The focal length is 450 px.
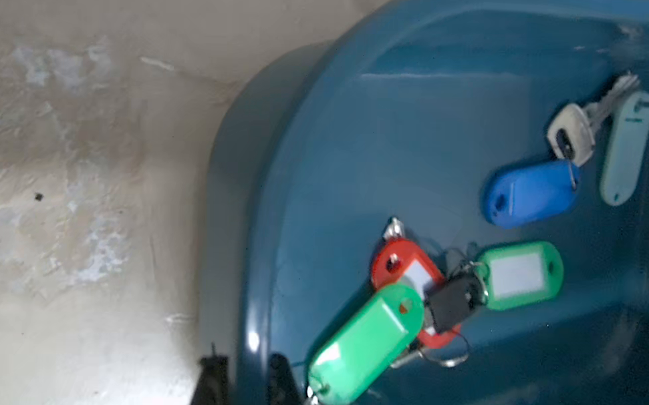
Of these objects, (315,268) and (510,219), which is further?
(510,219)

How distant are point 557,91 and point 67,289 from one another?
0.21 metres

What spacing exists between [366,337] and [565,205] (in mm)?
112

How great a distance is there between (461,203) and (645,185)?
0.11m

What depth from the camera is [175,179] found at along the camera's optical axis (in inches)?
5.79

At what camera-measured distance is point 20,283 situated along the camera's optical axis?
132 mm

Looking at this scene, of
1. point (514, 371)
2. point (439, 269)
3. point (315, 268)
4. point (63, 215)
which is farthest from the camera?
point (514, 371)

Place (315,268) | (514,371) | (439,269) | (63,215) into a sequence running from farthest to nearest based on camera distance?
(514,371) > (439,269) > (315,268) > (63,215)

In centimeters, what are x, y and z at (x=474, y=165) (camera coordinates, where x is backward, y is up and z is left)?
(-20.0, 1.7, -6.0)

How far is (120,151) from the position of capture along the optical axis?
0.449 ft

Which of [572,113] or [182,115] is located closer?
[182,115]

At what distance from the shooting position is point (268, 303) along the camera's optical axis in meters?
0.08

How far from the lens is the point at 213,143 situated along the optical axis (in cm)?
15.0

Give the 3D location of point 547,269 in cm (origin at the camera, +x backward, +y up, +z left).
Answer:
(-22.8, -2.5, -9.7)

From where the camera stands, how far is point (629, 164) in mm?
238

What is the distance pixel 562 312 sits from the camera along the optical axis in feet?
0.80

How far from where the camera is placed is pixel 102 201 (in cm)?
13.8

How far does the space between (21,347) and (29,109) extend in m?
0.07

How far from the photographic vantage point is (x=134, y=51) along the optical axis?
133 mm

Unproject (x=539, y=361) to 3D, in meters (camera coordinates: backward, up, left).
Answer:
(-0.242, -0.066, -0.096)

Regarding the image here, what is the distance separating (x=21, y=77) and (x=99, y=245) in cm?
5.5

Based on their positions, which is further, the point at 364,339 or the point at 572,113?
the point at 572,113

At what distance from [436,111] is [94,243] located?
13.5cm
